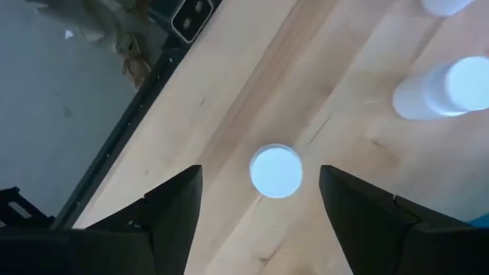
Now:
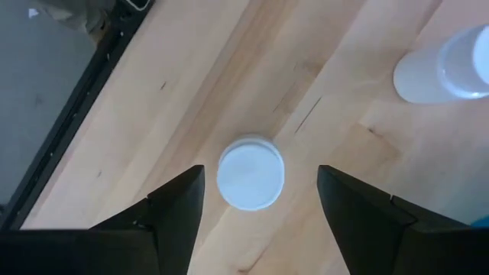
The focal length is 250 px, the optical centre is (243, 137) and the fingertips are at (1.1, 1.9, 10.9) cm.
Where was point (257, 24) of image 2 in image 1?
[279, 54]
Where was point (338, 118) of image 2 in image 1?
[347, 131]
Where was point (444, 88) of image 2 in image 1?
[429, 109]
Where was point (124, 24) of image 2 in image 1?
[174, 53]
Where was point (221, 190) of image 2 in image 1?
[254, 183]
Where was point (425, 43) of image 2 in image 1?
[418, 71]
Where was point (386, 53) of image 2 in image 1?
[387, 78]
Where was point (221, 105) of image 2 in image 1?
[249, 118]
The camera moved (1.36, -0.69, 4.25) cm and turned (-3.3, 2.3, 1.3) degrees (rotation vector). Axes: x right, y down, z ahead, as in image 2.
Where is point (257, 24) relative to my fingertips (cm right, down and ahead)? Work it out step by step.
Match in image 1: (279, 54)
Lens distortion: small, but the parallax is too slight for a reliable depth
Estimated depth ≈ 19.1 cm
Right of the camera = (x - centre x) * depth / focal length = (257 - 243) * 19.1 / 250 = 1.1 cm
Down from the camera = (y - centre y) * depth / focal length = (24 - 137) * 19.1 / 250 = -8.6 cm
From the fingertips = (right, down, depth) - fingertips = (1.1, -8.6, 19.1) - (1.1, 1.9, 10.9) = (0.0, -10.5, 8.2) cm
Would the fingertips close on that exact spot? no
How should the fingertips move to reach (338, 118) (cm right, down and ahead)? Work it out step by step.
Match in image 1: (347, 131)
Lens distortion: small
Without the rotation = (347, 131) rotated by (3.3, -2.3, -1.3) degrees = (335, 115)
Disparity in x = 335 - 338 = -3 px, too small to triangulate
Estimated depth ≈ 19.2 cm
Right of the camera = (x - centre x) * depth / focal length = (338 - 243) * 19.2 / 250 = 7.3 cm
Down from the camera = (y - centre y) * depth / focal length = (118 - 137) * 19.2 / 250 = -1.5 cm
From the fingertips = (right, down, depth) - fingertips = (7.3, -1.5, 19.2) - (1.1, 1.9, 10.9) = (6.2, -3.4, 8.3) cm
Would the fingertips close on that exact spot? no
